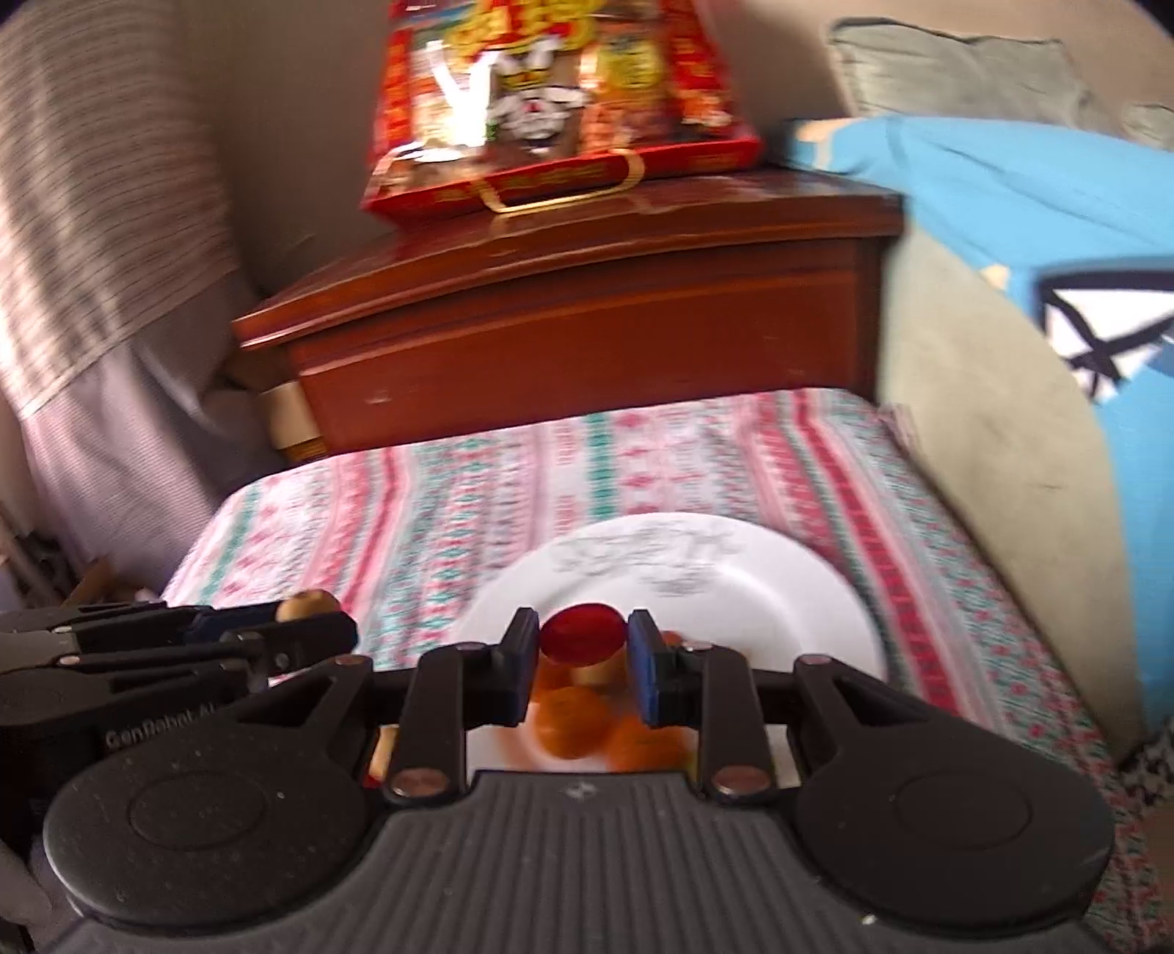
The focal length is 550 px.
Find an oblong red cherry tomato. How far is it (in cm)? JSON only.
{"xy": [585, 634], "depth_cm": 14.0}
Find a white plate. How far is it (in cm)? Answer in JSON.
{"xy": [723, 581], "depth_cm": 28.6}
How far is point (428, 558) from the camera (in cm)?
34.9
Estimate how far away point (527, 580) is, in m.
0.30
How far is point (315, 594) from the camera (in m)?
0.20
